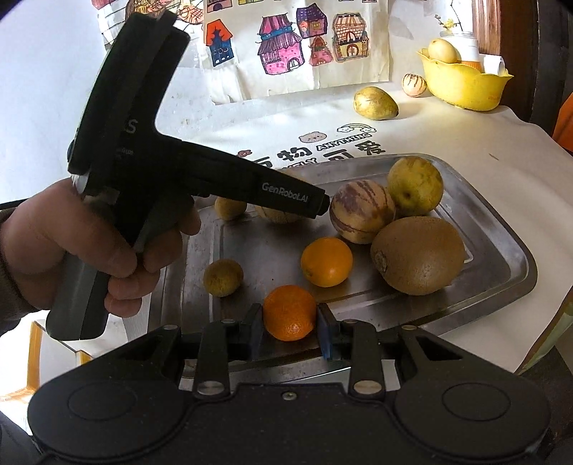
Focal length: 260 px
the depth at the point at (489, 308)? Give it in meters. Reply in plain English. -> In this image, the depth of the point at (489, 308) is roughly 0.138 m.
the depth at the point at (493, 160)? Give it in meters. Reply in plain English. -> In this image, the depth of the point at (493, 160) is roughly 0.276 m.
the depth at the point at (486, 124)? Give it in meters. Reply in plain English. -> In this image, the depth of the point at (486, 124) is roughly 0.349 m.
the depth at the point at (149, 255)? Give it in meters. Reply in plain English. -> In this image, the depth of the point at (149, 255) is roughly 0.136 m.
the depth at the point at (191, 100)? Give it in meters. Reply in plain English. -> In this image, the depth of the point at (191, 100) is roughly 0.381 m.
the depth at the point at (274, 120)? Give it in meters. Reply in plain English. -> In this image, the depth of the point at (274, 120) is roughly 0.424 m.
